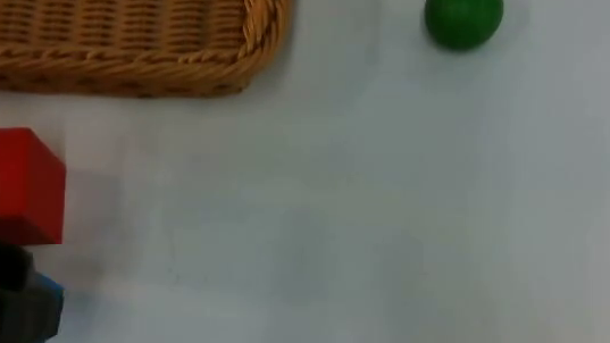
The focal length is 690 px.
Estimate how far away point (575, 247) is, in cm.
37.9
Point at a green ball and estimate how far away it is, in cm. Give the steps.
Location: (464, 9)
Opposite edges: (424, 11), (503, 11)
Apparent size = 503 − 424 = 79 px
Physical size ≈ 4.4 cm
Depth = focal length × physical size ÷ apparent size = 690 × 4.4 ÷ 79 = 38.4 cm
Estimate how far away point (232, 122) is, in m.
0.407
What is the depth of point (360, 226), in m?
0.385
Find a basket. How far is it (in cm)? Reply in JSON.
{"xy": [114, 34], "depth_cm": 40.9}
